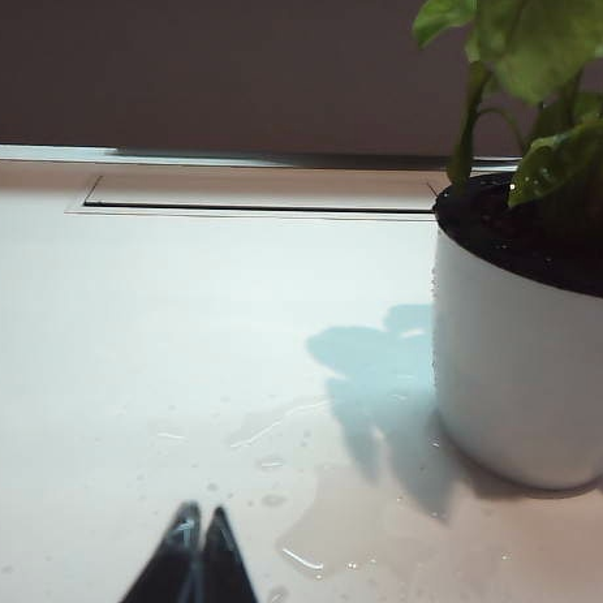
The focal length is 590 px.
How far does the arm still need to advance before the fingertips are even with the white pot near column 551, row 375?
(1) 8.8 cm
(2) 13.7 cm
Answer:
2
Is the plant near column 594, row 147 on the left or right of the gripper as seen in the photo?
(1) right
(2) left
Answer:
1
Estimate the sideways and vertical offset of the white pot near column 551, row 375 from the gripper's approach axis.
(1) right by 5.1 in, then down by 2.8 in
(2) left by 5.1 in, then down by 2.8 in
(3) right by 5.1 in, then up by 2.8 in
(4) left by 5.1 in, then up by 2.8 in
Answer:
1
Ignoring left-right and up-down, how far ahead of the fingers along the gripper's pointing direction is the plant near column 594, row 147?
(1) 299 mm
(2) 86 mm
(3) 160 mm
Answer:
3
